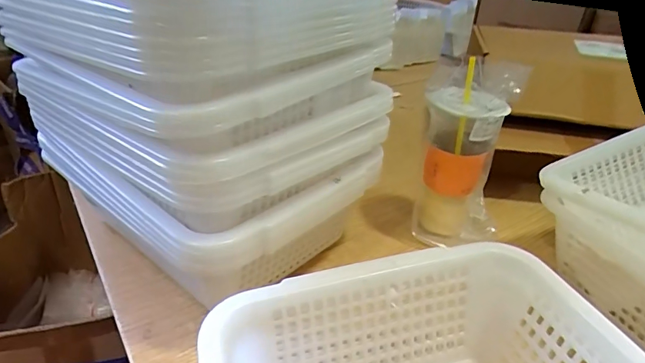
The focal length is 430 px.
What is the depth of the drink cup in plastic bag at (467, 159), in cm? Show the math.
Edges: (481, 58), (441, 247)
Physical size ~ 23.2 cm
Apparent size = sqrt((481 - 441)**2 + (247 - 58)**2) = 193 px
Distance from the camera = focal length * physical size / apparent size = 430 * 23.2 / 193 = 51.7 cm
